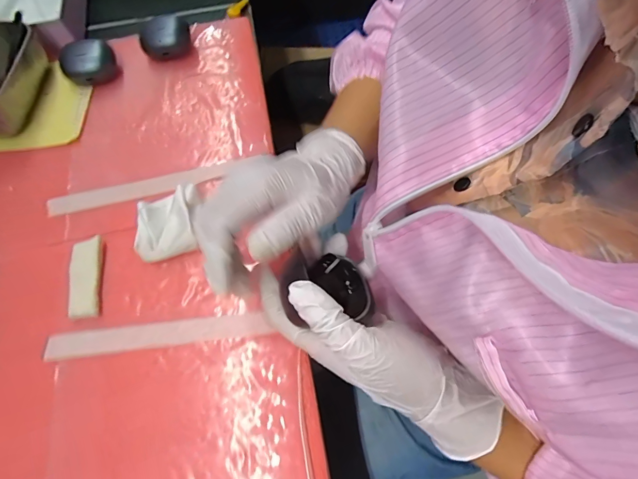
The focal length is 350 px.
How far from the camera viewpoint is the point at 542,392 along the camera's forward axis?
0.153 metres

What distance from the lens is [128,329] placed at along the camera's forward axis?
295mm

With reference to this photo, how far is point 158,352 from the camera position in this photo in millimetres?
288

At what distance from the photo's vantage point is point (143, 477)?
0.845 ft

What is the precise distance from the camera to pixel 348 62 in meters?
0.331

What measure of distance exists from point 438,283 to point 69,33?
0.487 m

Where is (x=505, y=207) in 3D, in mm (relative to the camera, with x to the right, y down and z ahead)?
(109, -19, 208)

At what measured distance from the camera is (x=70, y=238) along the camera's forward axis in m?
0.330

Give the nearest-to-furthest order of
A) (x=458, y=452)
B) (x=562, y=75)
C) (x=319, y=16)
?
(x=562, y=75) → (x=458, y=452) → (x=319, y=16)

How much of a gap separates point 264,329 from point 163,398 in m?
0.092

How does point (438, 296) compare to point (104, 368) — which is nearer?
point (438, 296)

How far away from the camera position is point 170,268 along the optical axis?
31.5 cm

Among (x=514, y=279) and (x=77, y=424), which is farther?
(x=77, y=424)

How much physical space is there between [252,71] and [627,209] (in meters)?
0.371

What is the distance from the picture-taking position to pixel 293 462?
0.259 meters

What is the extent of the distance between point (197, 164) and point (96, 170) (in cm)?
9.9

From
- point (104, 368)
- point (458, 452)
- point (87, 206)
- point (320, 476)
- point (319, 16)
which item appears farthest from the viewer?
point (319, 16)

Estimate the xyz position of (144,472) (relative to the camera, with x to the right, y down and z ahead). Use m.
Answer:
(-0.127, 0.170, 0.259)

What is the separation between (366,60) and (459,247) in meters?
0.203

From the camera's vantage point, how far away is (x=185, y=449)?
0.858 ft

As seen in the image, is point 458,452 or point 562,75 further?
point 458,452

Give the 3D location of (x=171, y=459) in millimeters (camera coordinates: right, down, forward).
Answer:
(-108, 161, 260)

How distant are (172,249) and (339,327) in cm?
19.2
